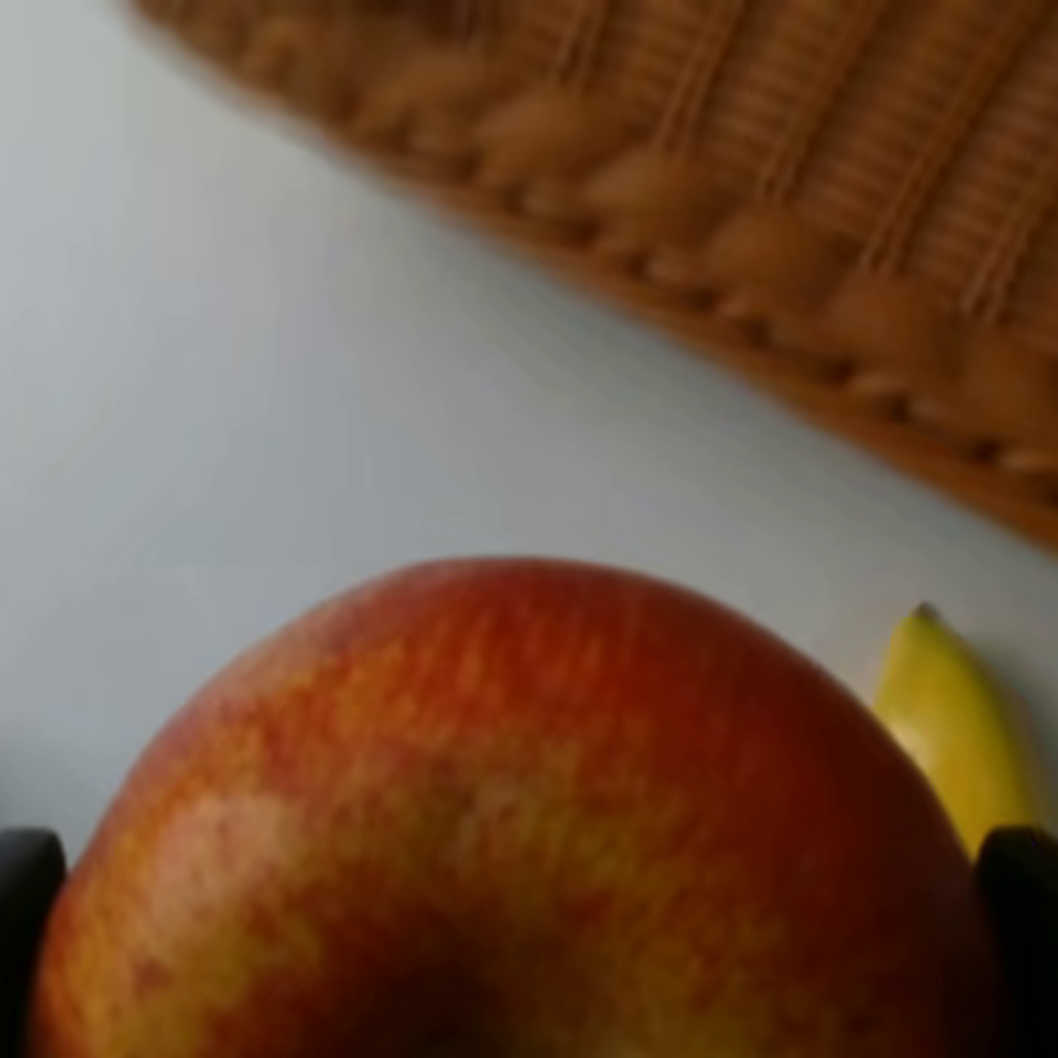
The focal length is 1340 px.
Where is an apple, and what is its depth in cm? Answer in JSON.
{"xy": [512, 816], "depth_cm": 9.1}
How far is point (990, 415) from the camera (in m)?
0.24
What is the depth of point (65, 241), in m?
0.31
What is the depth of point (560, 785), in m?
0.09
